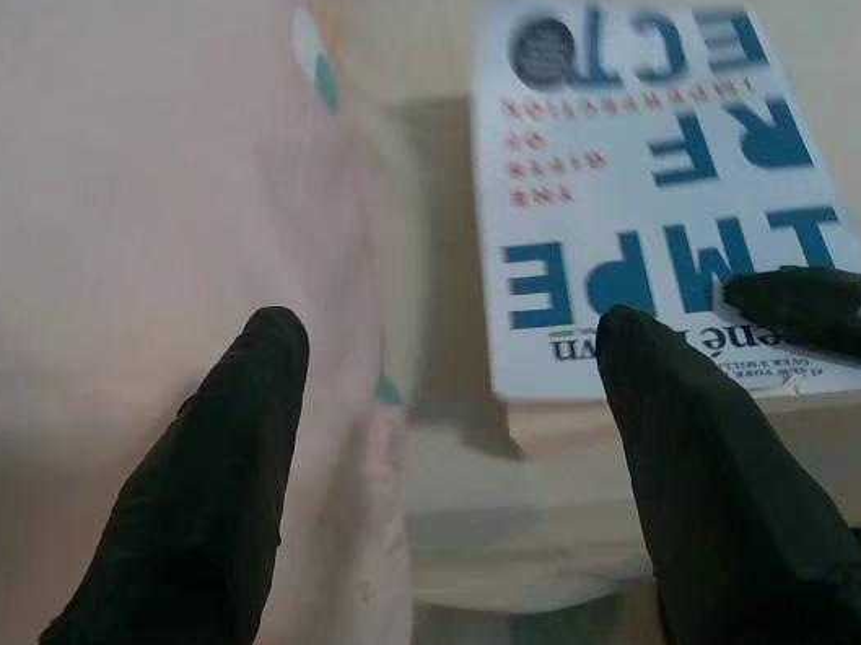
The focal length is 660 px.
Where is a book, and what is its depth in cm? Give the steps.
Pixel: (648, 165)
Edge pixels: (479, 229), (830, 178)
Size in the image = √((830 − 479)² + (229 − 178)²) = 355 px
Physical size ≈ 14.2 cm
Depth = focal length × physical size ÷ size in the image = 660 × 14.2 ÷ 355 = 26.4 cm
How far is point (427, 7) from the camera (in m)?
0.385
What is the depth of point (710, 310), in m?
0.250
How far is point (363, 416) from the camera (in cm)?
20.7
